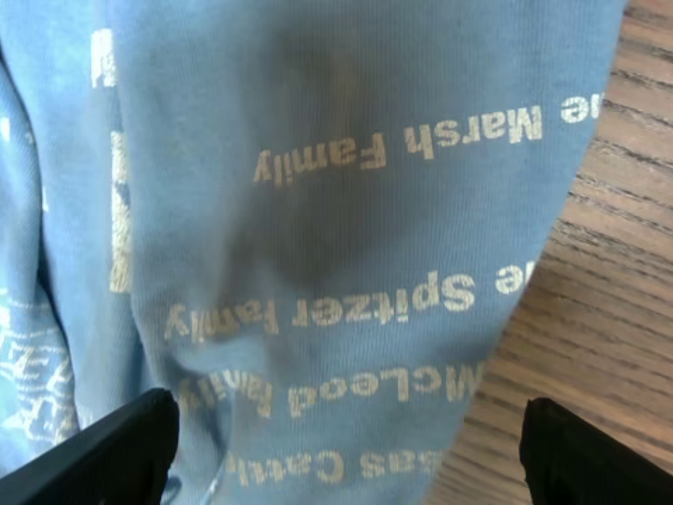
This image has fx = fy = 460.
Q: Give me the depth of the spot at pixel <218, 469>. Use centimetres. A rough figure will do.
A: Around 12 centimetres.
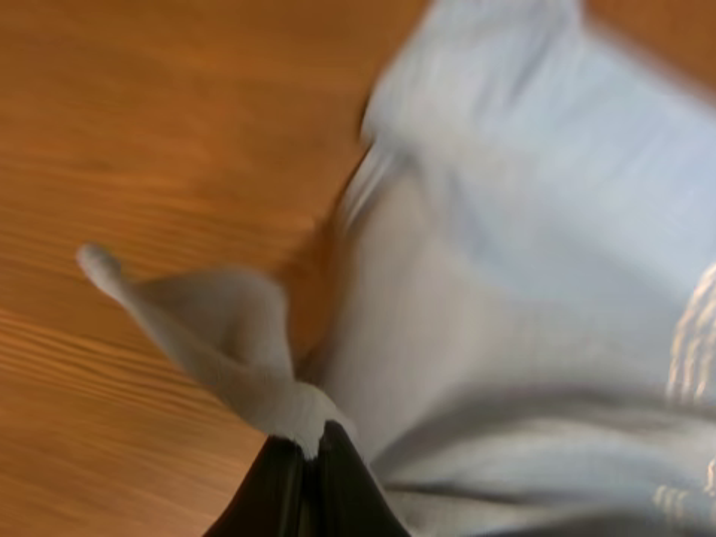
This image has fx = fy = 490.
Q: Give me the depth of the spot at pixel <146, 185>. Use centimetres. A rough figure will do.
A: Around 32 centimetres.
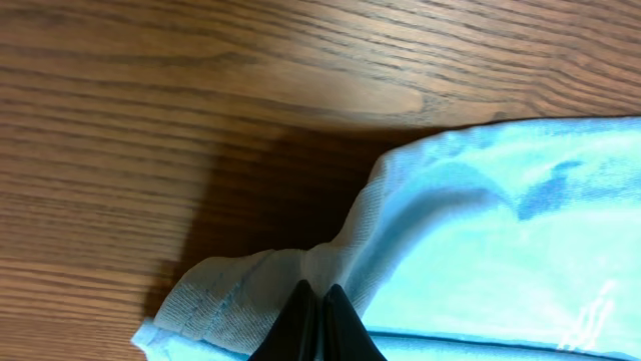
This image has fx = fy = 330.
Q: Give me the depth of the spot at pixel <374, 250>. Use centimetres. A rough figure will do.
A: Around 17 centimetres.
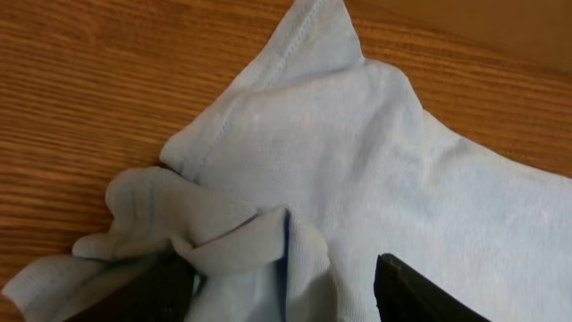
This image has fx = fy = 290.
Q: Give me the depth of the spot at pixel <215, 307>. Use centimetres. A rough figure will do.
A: Around 10 centimetres.
